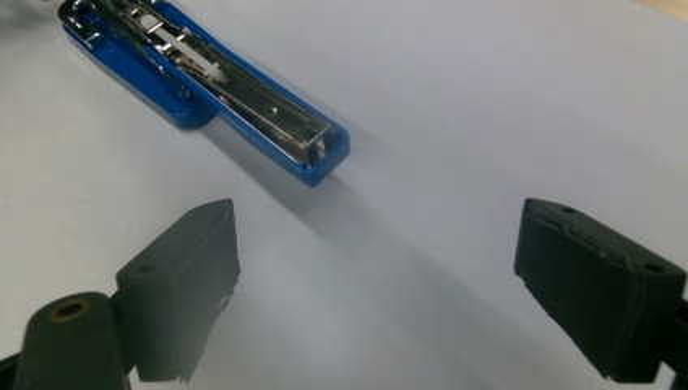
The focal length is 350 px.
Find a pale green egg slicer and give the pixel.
No pale green egg slicer in this image.
i need the depth for the stapler near (202,83)
Report lengths in inches.
Roughly 6.1in.
